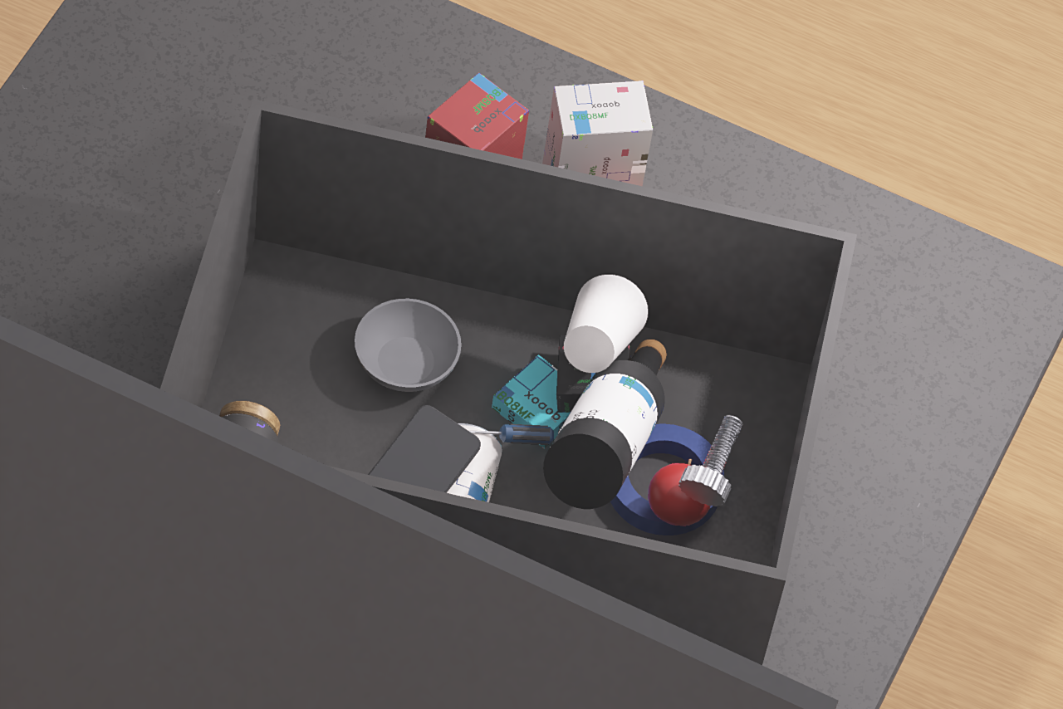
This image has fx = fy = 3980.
Input: What's the spatial distance between the bowl seen at (408, 344) and the box seen at (531, 397)?
Output: 14 cm.
Input: How wide does the bowl seen at (408, 344) measure?
Output: 10 cm.
Input: Please report the distance between the lens and the bolt seen at (709, 475).
Output: 379 cm.
